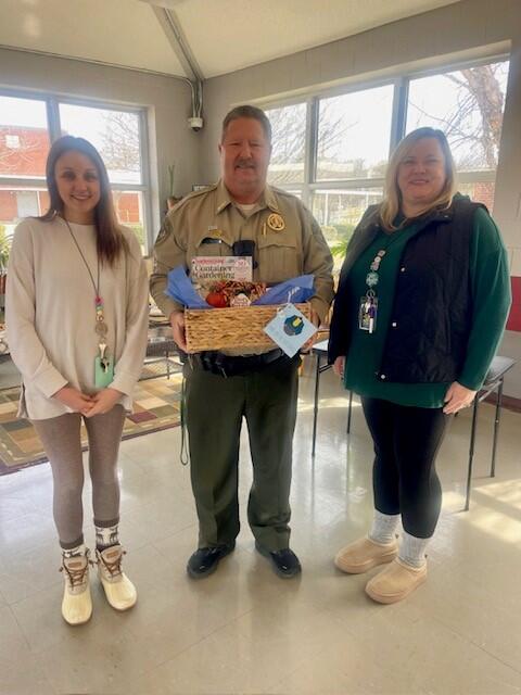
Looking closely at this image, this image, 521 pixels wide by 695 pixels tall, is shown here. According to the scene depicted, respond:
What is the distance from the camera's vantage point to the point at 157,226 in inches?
234

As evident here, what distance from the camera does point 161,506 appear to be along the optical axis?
2.23m

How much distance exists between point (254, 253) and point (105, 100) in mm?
4622

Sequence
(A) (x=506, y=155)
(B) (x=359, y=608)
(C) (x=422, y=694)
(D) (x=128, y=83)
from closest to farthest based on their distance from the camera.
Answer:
(C) (x=422, y=694), (B) (x=359, y=608), (A) (x=506, y=155), (D) (x=128, y=83)

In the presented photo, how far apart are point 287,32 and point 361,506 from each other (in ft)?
13.2

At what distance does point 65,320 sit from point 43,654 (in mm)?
991

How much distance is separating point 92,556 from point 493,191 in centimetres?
353

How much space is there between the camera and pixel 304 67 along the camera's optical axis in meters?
4.58

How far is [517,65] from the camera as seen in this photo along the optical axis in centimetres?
323

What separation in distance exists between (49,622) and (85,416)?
2.25 ft

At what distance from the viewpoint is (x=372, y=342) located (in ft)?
5.05

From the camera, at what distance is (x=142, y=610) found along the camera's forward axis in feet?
5.32

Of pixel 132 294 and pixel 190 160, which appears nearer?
pixel 132 294

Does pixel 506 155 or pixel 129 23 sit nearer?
pixel 506 155

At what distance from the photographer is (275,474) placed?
1.76 metres

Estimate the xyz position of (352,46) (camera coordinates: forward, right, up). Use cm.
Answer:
(416, 78, 257)

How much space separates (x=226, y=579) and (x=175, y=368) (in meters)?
2.73

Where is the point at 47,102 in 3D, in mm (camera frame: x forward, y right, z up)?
(5023, -2192, 2516)

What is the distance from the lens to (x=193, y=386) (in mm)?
1659

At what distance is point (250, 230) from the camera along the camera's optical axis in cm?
158

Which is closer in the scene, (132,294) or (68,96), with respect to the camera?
(132,294)

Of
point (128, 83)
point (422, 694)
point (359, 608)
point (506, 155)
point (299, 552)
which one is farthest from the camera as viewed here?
point (128, 83)

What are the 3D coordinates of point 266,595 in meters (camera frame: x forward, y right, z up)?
(1.69, 0.02, -0.86)
